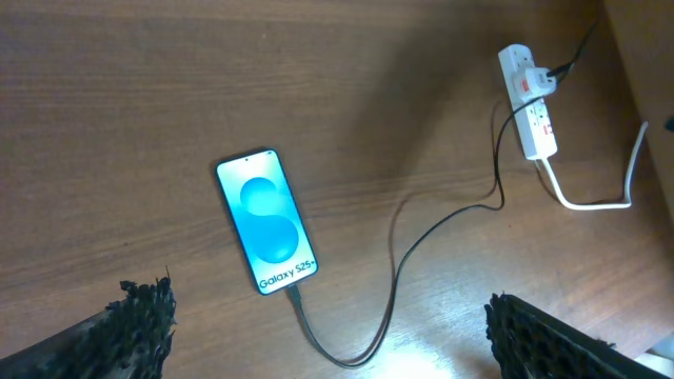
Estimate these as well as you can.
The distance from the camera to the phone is 398 mm.
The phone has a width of 74 mm.
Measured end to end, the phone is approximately 158 mm.
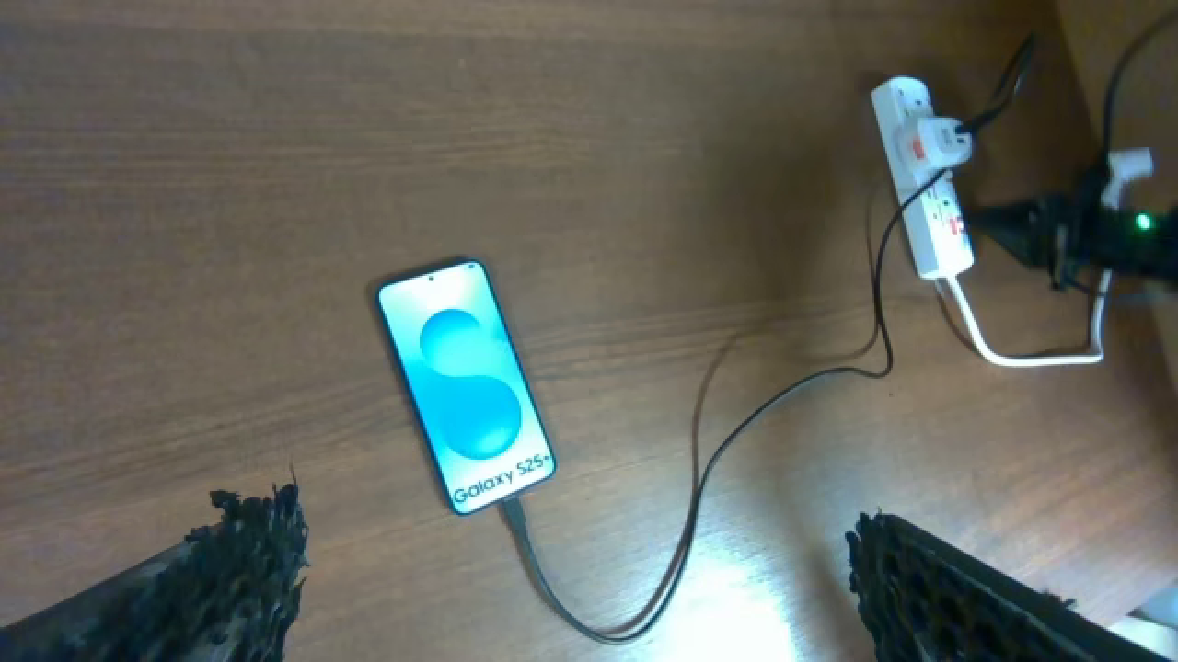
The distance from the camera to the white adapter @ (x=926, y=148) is 561 mm.
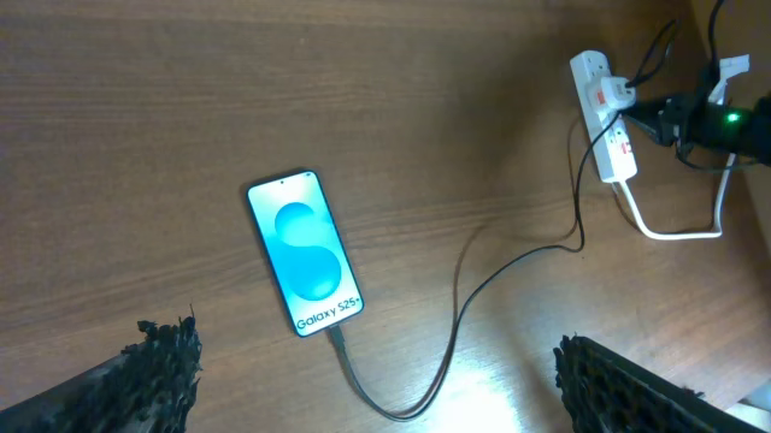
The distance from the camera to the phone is 398 mm.
